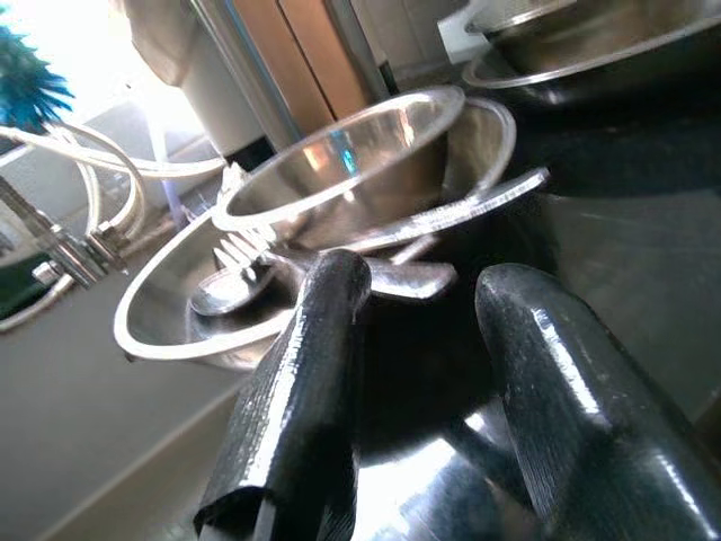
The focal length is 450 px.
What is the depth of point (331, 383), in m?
0.061
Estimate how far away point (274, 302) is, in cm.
20.8
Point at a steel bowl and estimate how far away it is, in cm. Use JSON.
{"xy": [397, 179], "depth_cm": 17.2}
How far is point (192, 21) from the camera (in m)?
0.386
